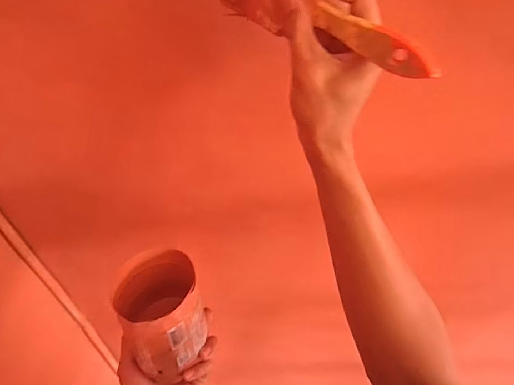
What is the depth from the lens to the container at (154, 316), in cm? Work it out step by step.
Edges: (145, 252), (175, 384)
Physical span across the line of sight ≈ 14.8 cm
Apparent span = sqrt((175 - 145)^2 + (384 - 252)^2) = 135 px
Focal length ≈ 360 px
Depth = focal length * physical span / apparent span = 360 * 14.8 / 135 = 39.5 cm
